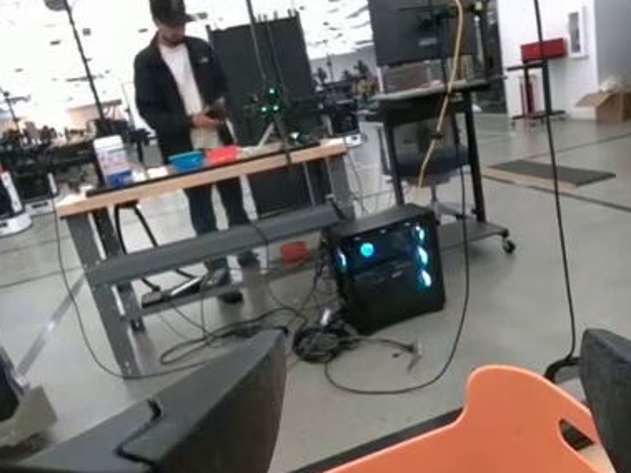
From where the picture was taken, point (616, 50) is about 4.6 m away.
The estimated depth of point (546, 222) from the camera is 2.9 m.
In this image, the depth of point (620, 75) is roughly 4.7 m.
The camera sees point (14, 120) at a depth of 4.5 m.
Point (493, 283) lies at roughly 2.3 m from the camera.
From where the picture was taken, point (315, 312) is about 2.5 m away.
